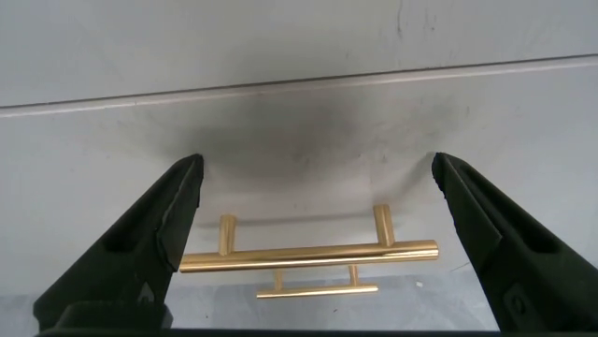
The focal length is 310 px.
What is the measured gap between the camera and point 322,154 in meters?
0.149

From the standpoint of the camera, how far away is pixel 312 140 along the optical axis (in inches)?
5.54
